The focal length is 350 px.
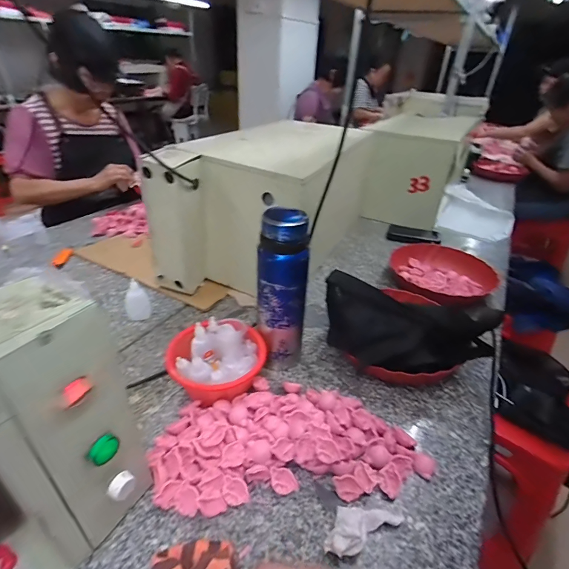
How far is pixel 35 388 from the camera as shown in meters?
0.26

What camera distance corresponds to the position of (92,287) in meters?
0.79

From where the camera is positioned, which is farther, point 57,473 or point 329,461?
point 329,461

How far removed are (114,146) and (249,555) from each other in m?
1.37

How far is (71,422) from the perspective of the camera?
0.30m

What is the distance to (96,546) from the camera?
0.38m

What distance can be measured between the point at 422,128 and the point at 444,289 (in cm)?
80.8

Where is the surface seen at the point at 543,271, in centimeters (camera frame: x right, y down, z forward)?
(87.8, -4.4, 119.1)

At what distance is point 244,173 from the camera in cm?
64.6

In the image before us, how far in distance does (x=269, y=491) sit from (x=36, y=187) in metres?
1.16

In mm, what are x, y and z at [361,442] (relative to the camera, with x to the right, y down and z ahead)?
(105, 216, 483)

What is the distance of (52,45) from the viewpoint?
3.749 ft

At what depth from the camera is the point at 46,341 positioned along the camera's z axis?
0.840 feet

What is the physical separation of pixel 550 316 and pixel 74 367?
1.39 metres

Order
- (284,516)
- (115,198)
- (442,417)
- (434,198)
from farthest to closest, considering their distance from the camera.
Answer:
(115,198), (434,198), (442,417), (284,516)

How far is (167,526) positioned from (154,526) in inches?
0.64

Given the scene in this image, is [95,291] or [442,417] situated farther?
[95,291]

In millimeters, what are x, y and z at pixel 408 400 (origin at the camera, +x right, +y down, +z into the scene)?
(202, 189, 575)

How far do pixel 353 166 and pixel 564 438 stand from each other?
0.90 metres

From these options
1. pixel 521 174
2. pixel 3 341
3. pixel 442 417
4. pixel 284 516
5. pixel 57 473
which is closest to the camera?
pixel 3 341

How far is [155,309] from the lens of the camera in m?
0.74

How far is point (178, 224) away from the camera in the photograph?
0.69m

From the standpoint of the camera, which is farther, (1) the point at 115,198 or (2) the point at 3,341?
(1) the point at 115,198
